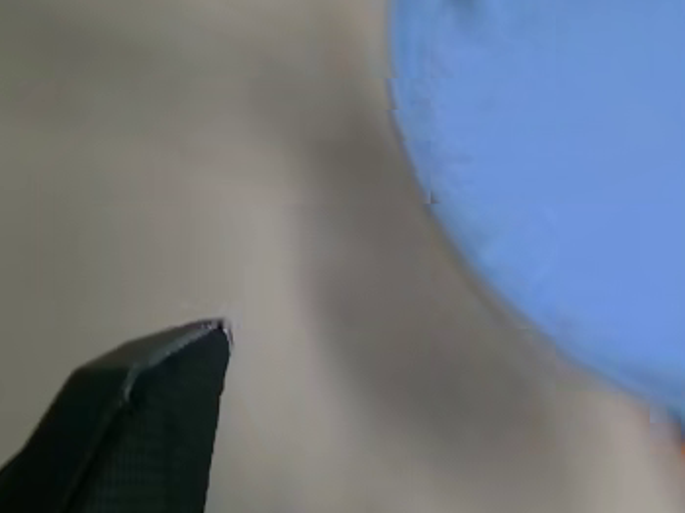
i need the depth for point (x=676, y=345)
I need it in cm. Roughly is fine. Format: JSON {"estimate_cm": 22}
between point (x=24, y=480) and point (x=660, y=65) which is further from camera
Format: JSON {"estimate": "point (x=660, y=65)"}
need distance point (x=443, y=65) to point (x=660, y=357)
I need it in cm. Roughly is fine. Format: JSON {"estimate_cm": 11}
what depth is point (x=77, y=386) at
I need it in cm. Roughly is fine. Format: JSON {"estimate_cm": 8}
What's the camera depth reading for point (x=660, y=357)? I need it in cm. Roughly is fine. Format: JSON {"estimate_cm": 21}
